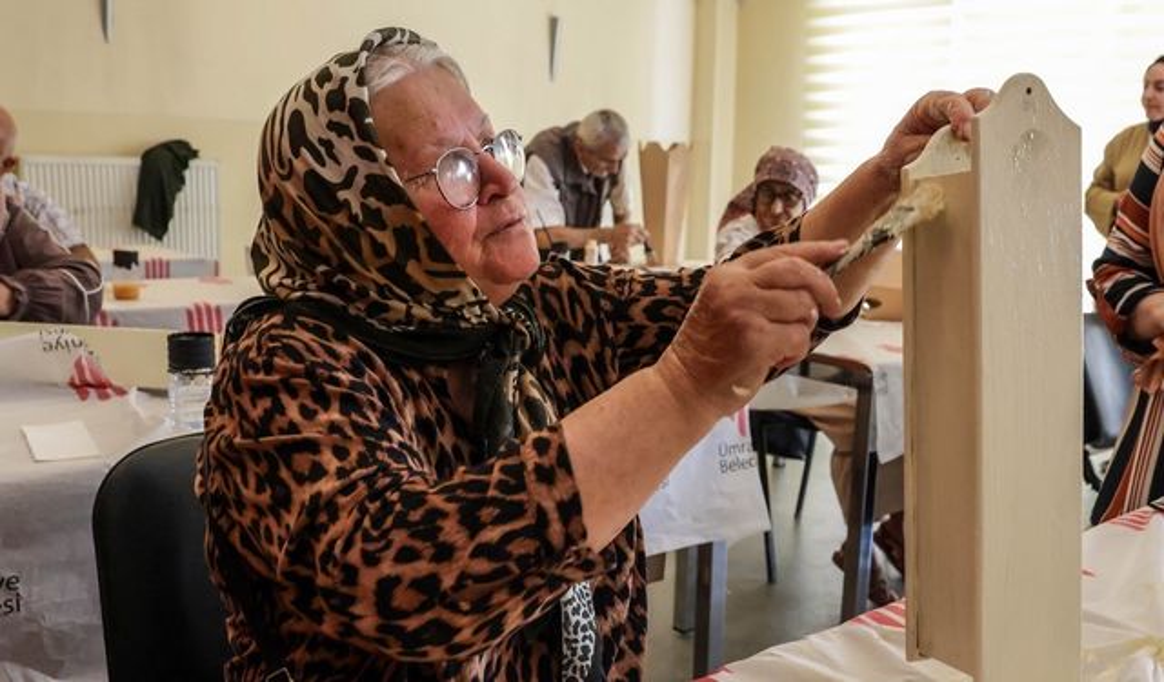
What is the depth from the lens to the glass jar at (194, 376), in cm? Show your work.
Edges: (190, 332), (190, 433)
Actual size across the line of sight ≈ 16.5 cm
Size in pixels = 433 − 332 = 101 px
Focal length ≈ 1040 px
Depth = focal length × actual size / size in pixels = 1040 × 16.5 / 101 = 169.9 cm
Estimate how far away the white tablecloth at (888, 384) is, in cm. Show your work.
Edges: (832, 333), (903, 453)
Actual size across the line of sight ≈ 32.5 cm
Size in pixels = √((903 − 832)² + (453 − 333)²) = 139 px
Depth = focal length × actual size / size in pixels = 1040 × 32.5 / 139 = 243.2 cm
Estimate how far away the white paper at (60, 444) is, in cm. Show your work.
Edges: (26, 445), (93, 438)
Actual size across the line of sight ≈ 9.8 cm
Size in pixels = √((93 − 26)² + (445 − 438)²) = 67 px
Depth = focal length × actual size / size in pixels = 1040 × 9.8 / 67 = 152.1 cm
